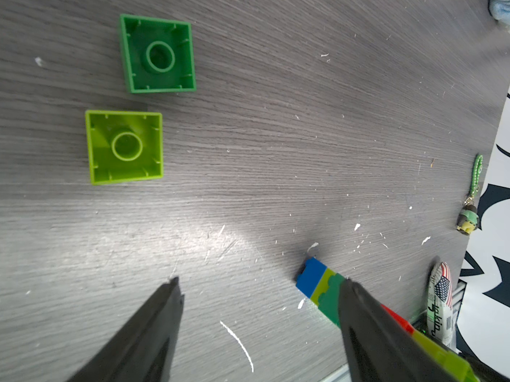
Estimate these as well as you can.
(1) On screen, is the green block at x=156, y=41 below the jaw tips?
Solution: No
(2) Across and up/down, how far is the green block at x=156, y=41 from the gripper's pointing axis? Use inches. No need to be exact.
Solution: Left 2 inches, up 3 inches
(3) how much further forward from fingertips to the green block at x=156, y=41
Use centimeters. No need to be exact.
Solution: About 7 centimeters
